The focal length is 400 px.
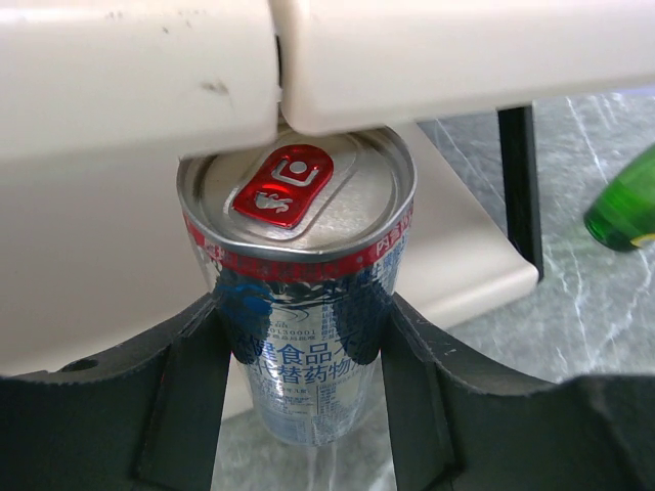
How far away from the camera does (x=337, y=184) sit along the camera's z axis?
87mm

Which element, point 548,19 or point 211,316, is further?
point 211,316

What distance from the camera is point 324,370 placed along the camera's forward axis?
111mm

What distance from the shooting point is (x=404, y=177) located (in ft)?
0.29

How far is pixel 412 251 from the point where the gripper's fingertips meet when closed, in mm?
173

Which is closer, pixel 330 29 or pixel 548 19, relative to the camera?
pixel 330 29

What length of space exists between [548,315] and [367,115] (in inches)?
12.21

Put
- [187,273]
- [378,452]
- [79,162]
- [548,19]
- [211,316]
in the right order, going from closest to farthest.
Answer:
[79,162], [548,19], [211,316], [378,452], [187,273]

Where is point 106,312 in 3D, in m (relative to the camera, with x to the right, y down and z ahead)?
(-0.131, 0.038, 0.238)

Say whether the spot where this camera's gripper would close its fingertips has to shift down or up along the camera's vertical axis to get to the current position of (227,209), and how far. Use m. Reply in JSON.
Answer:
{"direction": "up", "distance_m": 0.026}

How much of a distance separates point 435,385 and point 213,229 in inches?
2.00

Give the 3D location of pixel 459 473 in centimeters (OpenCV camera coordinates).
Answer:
(2.2, 3.8, 6.7)

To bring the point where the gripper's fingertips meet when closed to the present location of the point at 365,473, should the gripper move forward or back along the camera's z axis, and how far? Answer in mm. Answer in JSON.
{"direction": "forward", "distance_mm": 85}

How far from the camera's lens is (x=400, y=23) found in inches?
2.94

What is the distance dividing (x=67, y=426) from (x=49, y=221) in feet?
0.88

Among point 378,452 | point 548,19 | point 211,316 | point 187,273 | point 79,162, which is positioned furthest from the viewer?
point 187,273

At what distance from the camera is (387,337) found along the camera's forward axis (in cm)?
12.8

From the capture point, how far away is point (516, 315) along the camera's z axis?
0.32 meters

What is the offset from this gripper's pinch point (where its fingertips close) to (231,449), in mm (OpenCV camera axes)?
(-48, 99, 80)

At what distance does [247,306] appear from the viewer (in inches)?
3.55

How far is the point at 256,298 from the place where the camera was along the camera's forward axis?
8.6 cm

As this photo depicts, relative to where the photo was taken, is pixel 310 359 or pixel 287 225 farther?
pixel 310 359

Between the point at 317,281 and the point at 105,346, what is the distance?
0.20 meters

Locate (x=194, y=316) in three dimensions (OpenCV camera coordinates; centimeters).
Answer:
(-3.6, 1.9, 10.9)

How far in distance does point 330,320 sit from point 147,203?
0.24 meters

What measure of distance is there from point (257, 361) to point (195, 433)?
2.3 centimetres

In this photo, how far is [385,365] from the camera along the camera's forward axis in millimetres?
132
